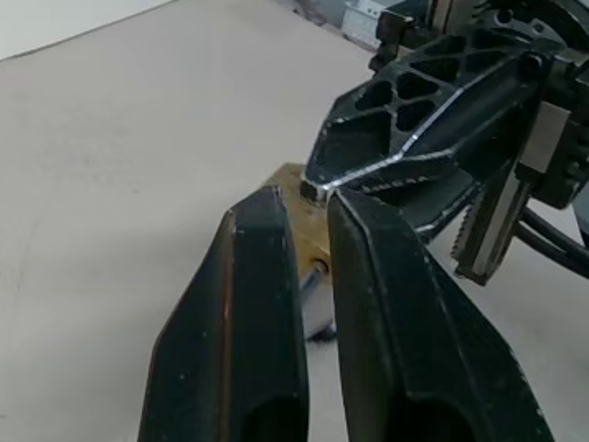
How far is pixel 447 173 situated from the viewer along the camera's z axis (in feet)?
0.47

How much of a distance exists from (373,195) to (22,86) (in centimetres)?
28.1

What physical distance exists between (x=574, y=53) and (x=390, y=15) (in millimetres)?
55

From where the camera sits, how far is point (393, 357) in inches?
2.61

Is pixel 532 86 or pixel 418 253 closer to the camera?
pixel 418 253

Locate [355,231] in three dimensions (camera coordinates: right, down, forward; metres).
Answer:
(0.008, 0.001, 0.082)

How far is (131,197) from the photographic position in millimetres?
311

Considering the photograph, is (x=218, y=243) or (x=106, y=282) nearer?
(x=218, y=243)

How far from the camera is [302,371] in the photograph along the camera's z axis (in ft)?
0.22

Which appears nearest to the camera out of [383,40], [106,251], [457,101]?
[457,101]

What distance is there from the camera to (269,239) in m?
0.08

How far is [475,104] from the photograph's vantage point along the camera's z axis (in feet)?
0.48

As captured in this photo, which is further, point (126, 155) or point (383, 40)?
point (126, 155)

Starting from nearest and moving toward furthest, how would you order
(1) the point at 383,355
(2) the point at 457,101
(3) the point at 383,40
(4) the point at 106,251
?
(1) the point at 383,355 < (2) the point at 457,101 < (3) the point at 383,40 < (4) the point at 106,251

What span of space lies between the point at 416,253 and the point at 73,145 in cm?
27.8

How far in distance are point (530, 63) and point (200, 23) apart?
432 mm

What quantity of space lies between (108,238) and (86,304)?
1.67 inches

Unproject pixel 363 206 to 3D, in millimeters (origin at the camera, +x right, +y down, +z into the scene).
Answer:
(9, -2, 89)

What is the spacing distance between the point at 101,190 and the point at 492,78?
20.7 centimetres

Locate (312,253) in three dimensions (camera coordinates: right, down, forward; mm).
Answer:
(3, 6, 126)

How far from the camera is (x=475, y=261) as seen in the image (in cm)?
20.8

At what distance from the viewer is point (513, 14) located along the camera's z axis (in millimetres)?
177

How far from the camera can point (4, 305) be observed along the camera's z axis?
8.95 inches
